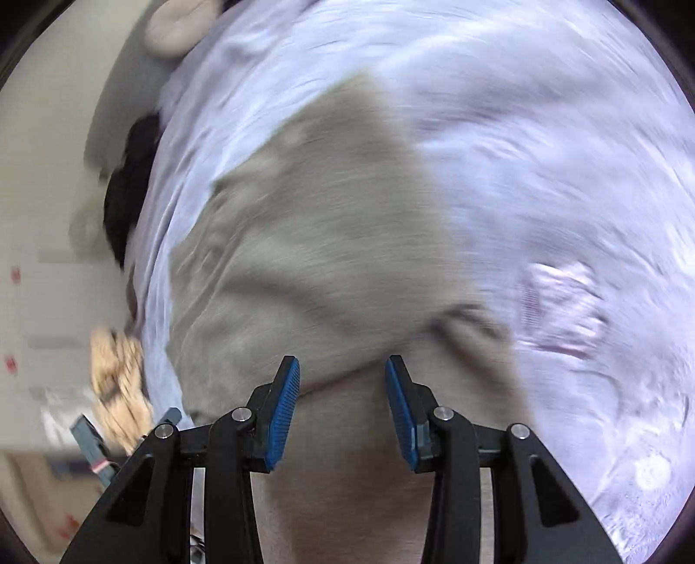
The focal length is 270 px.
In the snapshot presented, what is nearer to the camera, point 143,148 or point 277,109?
point 277,109

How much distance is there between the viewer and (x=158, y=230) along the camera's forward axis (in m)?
0.505

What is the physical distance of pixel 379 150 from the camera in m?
0.137

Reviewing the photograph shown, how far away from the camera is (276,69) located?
0.748 ft

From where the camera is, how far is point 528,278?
97 mm

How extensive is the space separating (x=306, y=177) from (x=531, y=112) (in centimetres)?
14.8

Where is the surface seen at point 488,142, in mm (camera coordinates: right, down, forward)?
(69, -72, 97)

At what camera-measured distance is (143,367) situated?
25.47 inches

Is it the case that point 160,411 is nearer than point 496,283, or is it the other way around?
point 496,283

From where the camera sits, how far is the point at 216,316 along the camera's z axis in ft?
0.857

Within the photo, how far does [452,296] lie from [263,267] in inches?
5.82

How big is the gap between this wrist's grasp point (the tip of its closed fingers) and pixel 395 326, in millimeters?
34

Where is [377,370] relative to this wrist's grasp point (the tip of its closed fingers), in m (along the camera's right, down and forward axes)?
(0.018, 0.003, 0.009)

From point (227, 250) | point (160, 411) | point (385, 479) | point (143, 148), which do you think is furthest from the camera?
point (143, 148)

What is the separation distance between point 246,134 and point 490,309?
29.1 cm

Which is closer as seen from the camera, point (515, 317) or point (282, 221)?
point (515, 317)

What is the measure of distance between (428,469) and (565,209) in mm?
109

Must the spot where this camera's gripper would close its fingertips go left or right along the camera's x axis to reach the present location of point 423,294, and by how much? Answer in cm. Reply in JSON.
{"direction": "right", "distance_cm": 3.7}

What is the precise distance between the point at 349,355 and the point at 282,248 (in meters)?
0.094

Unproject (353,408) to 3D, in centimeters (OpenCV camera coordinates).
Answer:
(0.7, 6.6, 14.6)

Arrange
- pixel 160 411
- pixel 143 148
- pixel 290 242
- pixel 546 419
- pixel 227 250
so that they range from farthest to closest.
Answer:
pixel 143 148 → pixel 160 411 → pixel 227 250 → pixel 290 242 → pixel 546 419

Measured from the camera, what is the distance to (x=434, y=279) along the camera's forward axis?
12.0 centimetres

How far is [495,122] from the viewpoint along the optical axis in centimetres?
9.3

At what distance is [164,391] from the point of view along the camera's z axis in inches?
19.21

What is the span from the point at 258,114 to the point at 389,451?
326 millimetres

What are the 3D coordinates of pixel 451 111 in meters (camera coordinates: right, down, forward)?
(0.057, -0.095, 0.106)

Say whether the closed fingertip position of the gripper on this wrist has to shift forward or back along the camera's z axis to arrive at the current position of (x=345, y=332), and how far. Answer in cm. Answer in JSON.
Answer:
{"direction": "forward", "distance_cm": 2.5}
